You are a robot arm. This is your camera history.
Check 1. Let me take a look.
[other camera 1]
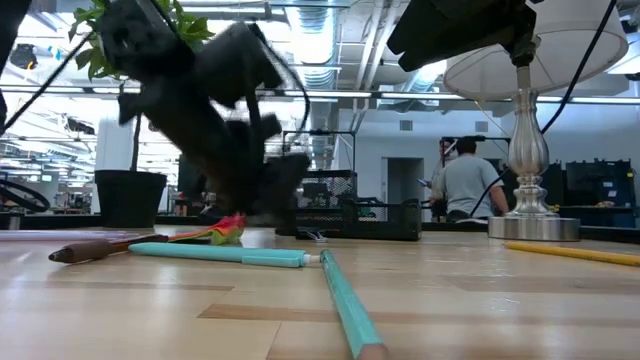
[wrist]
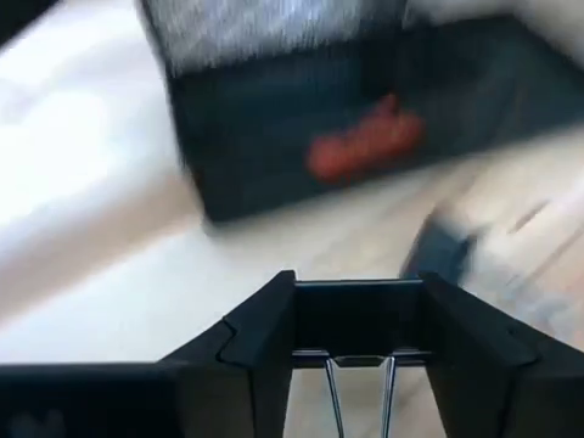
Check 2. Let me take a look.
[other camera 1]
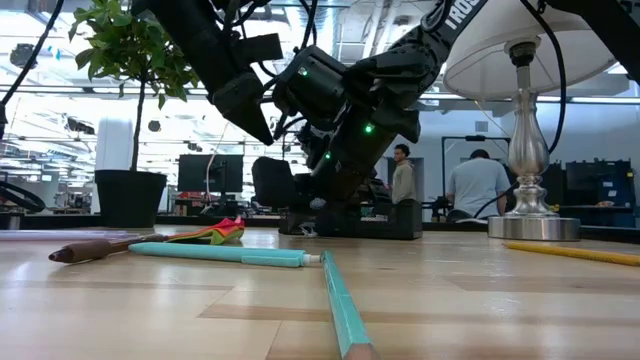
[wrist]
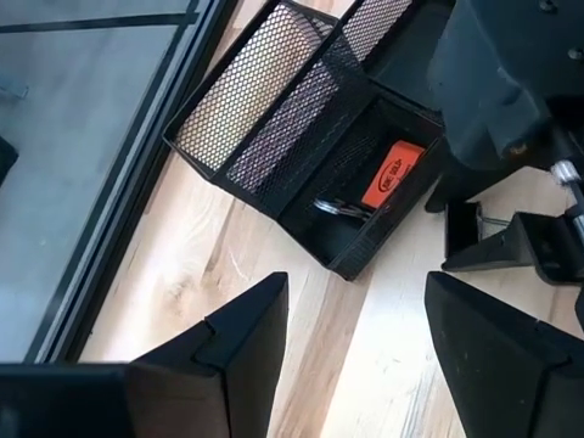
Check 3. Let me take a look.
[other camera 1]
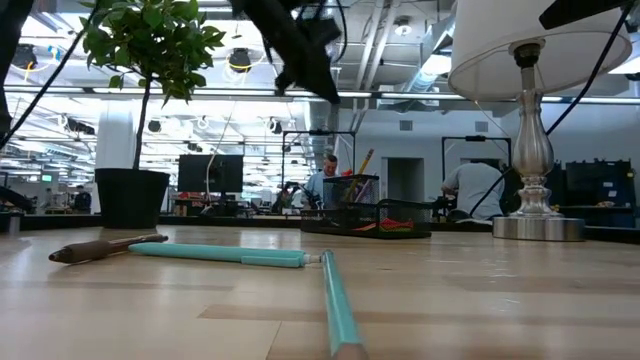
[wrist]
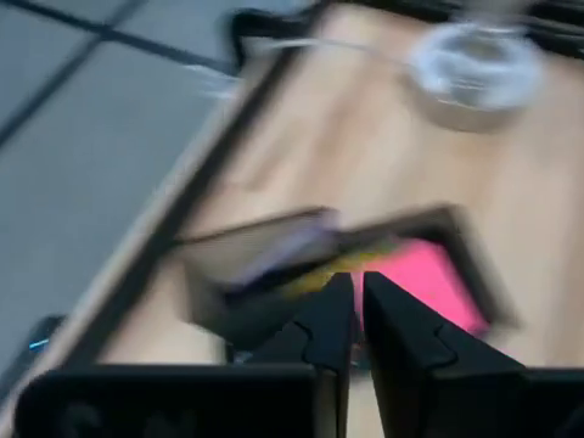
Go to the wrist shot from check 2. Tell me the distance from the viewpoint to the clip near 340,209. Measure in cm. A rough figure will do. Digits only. 25
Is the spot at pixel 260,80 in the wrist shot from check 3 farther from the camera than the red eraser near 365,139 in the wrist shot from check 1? yep
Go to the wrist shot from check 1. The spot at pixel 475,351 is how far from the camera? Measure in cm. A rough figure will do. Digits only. 7
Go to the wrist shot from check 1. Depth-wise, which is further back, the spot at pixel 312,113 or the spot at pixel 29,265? spot at pixel 312,113
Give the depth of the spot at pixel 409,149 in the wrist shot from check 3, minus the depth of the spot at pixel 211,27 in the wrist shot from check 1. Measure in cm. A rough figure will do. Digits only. 19
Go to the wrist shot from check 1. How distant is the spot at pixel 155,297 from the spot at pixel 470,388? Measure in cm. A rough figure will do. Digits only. 12
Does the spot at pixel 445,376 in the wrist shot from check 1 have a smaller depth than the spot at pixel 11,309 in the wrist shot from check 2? yep
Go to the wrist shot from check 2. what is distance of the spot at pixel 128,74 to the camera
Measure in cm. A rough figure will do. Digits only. 200
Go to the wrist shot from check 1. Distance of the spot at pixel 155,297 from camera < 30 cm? yep
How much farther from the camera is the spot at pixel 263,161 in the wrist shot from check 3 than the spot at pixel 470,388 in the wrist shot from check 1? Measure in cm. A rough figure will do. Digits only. 33
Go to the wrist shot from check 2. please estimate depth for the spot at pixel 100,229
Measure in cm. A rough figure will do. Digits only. 36
